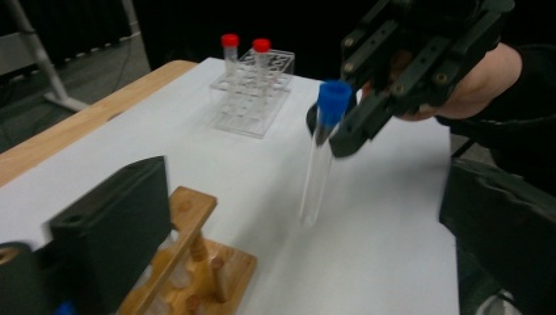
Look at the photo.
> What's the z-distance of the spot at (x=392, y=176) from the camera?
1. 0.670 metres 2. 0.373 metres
2
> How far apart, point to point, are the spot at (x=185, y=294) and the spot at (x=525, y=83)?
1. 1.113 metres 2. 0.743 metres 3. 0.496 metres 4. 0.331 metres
4
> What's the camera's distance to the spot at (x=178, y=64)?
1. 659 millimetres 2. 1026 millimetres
1
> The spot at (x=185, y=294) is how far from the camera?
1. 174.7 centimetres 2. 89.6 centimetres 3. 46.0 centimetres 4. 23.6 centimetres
4
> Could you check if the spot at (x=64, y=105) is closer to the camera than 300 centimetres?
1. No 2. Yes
2
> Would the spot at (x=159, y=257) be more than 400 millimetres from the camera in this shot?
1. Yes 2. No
2
